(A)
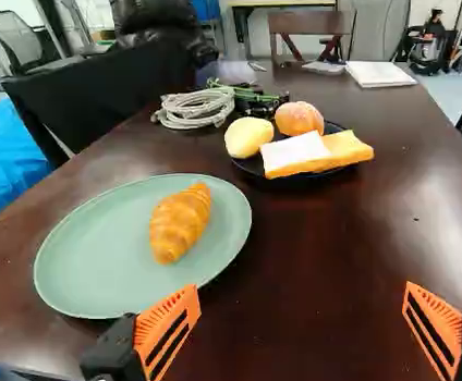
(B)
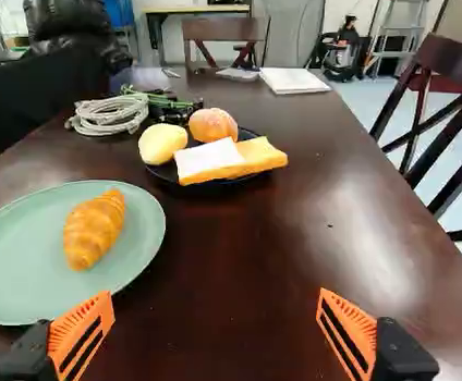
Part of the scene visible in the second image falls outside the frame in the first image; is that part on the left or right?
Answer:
right
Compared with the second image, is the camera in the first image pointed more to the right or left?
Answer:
left
